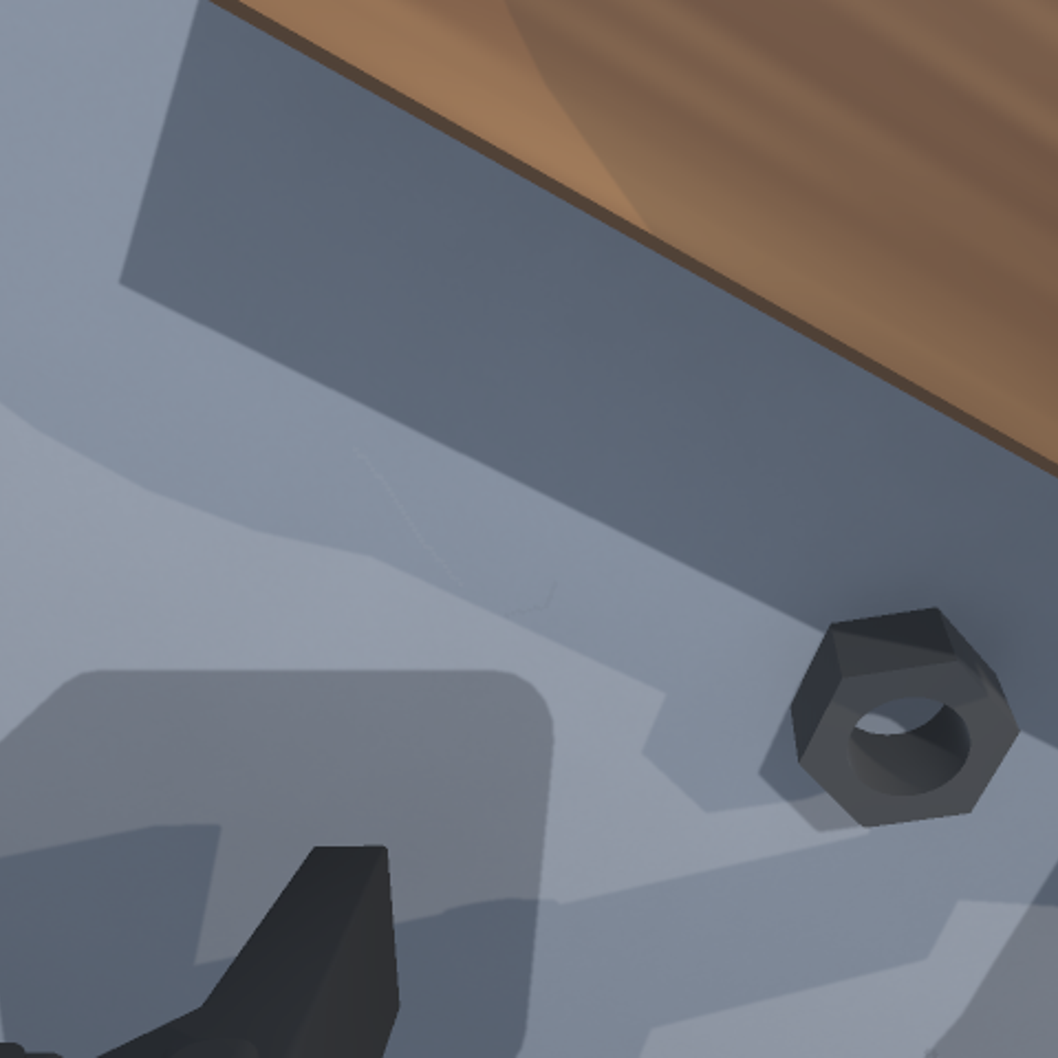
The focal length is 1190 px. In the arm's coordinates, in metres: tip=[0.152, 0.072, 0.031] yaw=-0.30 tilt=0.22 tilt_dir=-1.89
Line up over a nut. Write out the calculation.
Nut: pixel (911, 759)
Spot straight below the gripper: (761, 824)
Gap right in the image ≈ 0.015 m
Gap up in the image ≈ 0.014 m
Image right, in the arm's axes = (cos(yaw), sin(yaw)) = (cos(-0.30), sin(-0.30)) = (0.955, -0.296)
Image up, in the arm's axes = (-sin(yaw), cos(yaw)) = (0.296, 0.955)
Move = gap right · image right + gap up · image up = 0.015 · (0.955, -0.296) + 0.014 · (0.296, 0.955) = (0.018, 0.009) m
Goal = tip + move = (0.152, 0.072) + (0.018, 0.009) = (0.170, 0.081) m
Distance to move = √(0.018² + 0.009²) = 0.02012 m
Lined up before the move (within 0.02 m)? 0.02012 ≥ 0.02, so no
